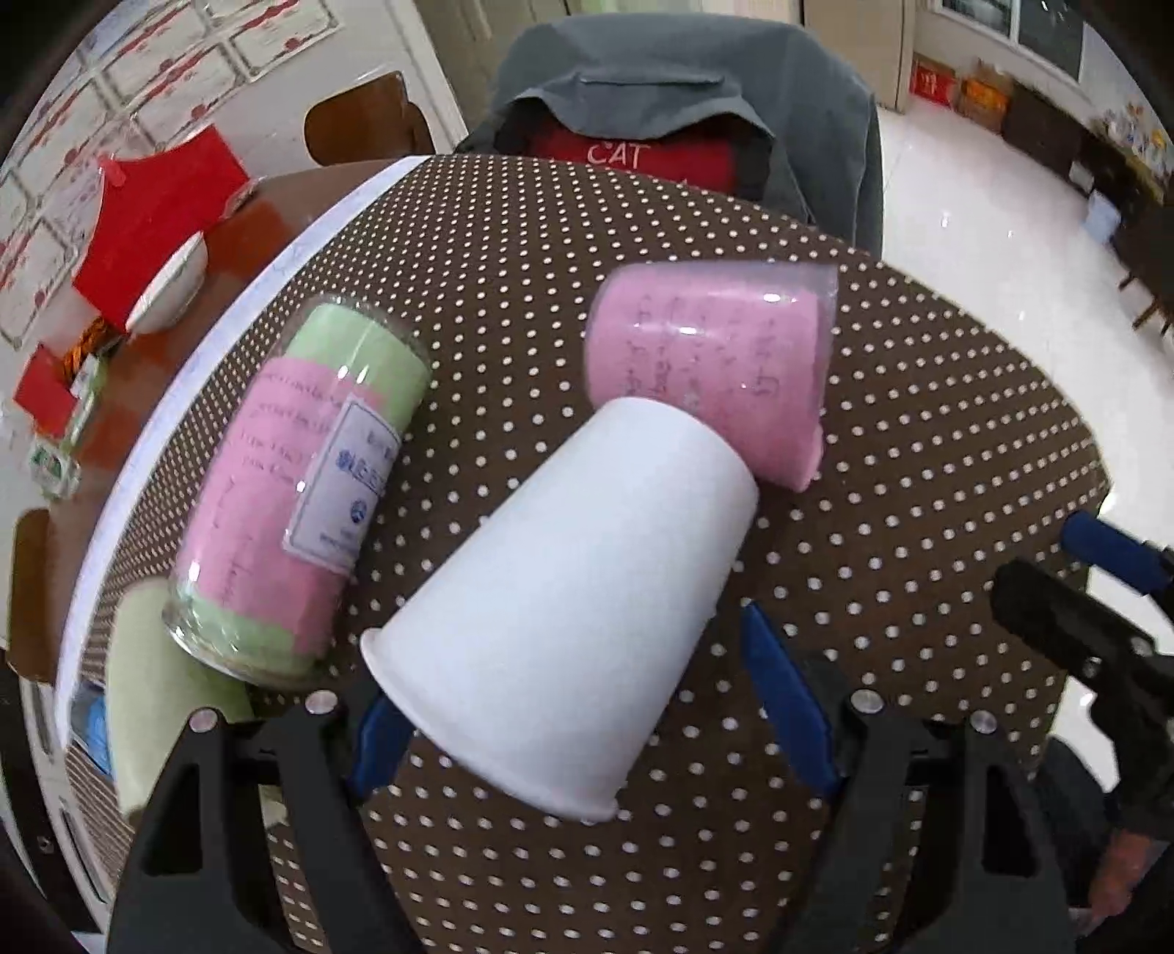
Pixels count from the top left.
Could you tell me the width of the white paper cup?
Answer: 5.3 centimeters
